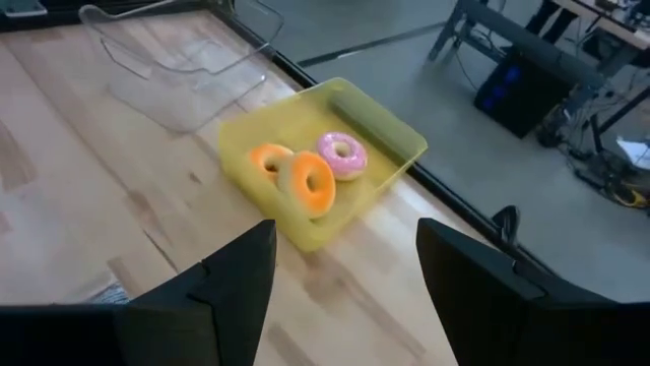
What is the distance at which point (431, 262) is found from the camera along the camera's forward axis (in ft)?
0.312

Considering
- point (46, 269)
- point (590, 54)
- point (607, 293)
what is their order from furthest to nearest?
point (590, 54), point (607, 293), point (46, 269)

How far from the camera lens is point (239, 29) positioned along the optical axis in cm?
66.0

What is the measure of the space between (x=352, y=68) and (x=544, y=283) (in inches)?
104.31

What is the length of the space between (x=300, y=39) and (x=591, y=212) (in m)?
2.454

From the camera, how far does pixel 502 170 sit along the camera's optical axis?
2.291 m

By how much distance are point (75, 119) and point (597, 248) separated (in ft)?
8.693

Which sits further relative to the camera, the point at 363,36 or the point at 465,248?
the point at 363,36

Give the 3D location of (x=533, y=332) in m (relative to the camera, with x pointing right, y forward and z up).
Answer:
(0.037, 0.057, -0.027)

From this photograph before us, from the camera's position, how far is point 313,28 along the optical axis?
2.718 metres

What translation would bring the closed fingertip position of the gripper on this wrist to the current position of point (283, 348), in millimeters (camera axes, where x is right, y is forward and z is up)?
(-50, 210, -144)

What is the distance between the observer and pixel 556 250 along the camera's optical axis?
1.917m

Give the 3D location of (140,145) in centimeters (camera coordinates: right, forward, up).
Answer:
(-23.7, 42.2, 4.5)

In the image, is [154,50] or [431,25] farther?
[431,25]

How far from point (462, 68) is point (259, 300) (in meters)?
3.569

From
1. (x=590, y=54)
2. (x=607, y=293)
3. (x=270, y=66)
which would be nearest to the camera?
(x=270, y=66)

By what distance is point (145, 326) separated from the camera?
40 mm

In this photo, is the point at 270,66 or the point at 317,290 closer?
the point at 317,290

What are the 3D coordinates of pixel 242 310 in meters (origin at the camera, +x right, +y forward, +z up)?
(-0.018, 0.073, -0.029)

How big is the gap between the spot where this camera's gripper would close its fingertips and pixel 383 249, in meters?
0.336

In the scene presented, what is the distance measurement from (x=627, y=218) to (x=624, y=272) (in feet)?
2.028

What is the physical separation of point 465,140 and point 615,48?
141.6 centimetres

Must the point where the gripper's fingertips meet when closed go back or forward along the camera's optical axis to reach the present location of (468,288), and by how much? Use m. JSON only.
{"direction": "back", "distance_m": 0.033}

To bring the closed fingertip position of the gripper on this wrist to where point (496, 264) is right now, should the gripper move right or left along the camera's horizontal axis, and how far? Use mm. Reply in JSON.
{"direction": "right", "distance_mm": 28}

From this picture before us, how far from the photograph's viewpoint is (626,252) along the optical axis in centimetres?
210.3

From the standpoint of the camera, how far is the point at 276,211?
0.383 m

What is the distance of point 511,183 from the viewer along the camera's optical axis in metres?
2.218
